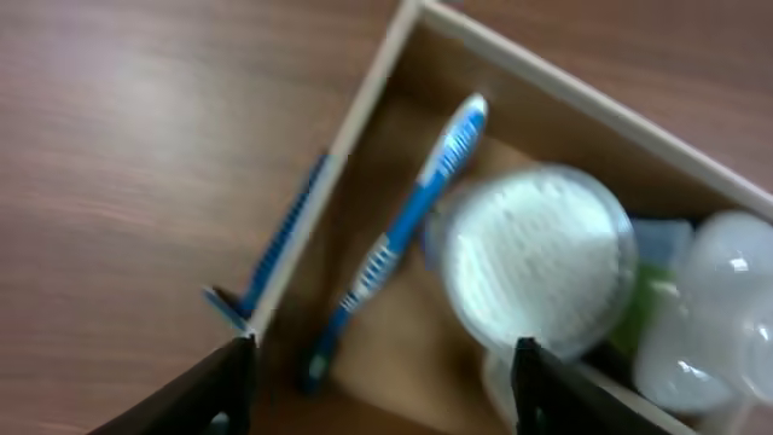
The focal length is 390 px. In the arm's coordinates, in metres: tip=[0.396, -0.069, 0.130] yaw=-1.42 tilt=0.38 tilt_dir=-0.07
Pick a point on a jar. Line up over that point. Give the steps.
Jar: at (539, 261)
Spot straight below the gripper: (367, 266)
Error right in the picture ~ 0.064 m
Error up in the picture ~ 0.013 m
Picture right, in the arm's axes = (cos(yaw), sin(yaw)) = (cos(-1.42), sin(-1.42)) = (0.150, -0.989)
Picture up, in the arm's axes = (-sin(yaw), cos(yaw)) = (0.989, 0.150)
Move = error right * picture right + error up * picture up = 0.064 * (0.150, -0.989) + 0.013 * (0.989, 0.150) = (0.022, -0.061) m
New position = tip + move = (0.396, -0.069) + (0.022, -0.061) = (0.418, -0.130) m
Length of the move = sqrt(0.022**2 + (-0.061)**2) = 0.065 m
Lined up to begin with (within 0.02 m)? 0.065 >= 0.02, so no
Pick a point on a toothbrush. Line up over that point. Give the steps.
Toothbrush: at (399, 236)
Spot straight below the gripper: (367, 266)
Error right in the picture ~ 0.016 m
Error up in the picture ~ 0.017 m
Picture right, in the arm's axes = (cos(yaw), sin(yaw)) = (cos(-1.42), sin(-1.42)) = (0.150, -0.989)
Picture up, in the arm's axes = (-sin(yaw), cos(yaw)) = (0.989, 0.150)
Move = error right * picture right + error up * picture up = 0.016 * (0.150, -0.989) + 0.017 * (0.989, 0.150) = (0.019, -0.013) m
New position = tip + move = (0.396, -0.069) + (0.019, -0.013) = (0.415, -0.082) m
Length of the move = sqrt(0.019**2 + (-0.013)**2) = 0.023 m
Lined up to begin with (within 0.02 m)? 0.023 >= 0.02, so no
